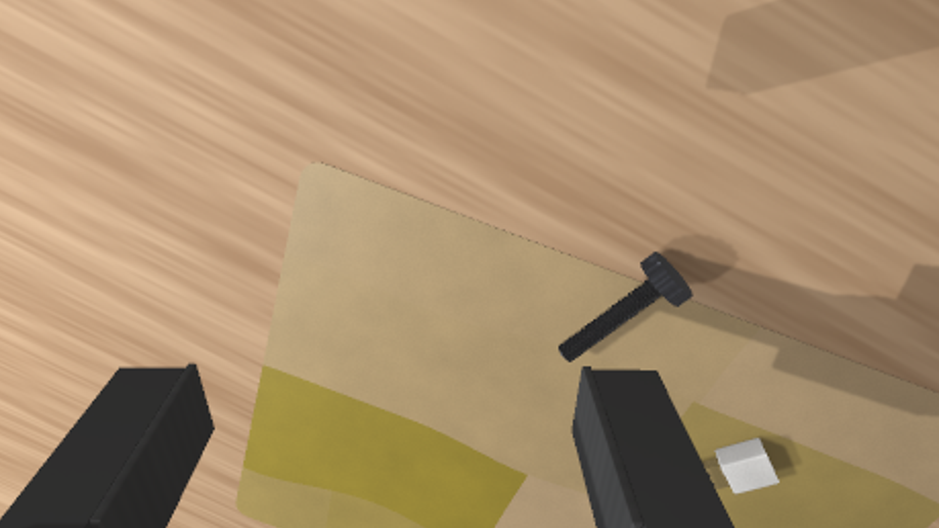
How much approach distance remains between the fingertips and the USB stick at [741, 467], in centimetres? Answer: 7.3
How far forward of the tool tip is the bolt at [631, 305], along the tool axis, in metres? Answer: 0.083
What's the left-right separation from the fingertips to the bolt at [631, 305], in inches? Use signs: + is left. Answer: -2.9
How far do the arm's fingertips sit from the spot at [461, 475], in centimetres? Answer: 17.0
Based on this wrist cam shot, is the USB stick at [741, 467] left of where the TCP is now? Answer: no
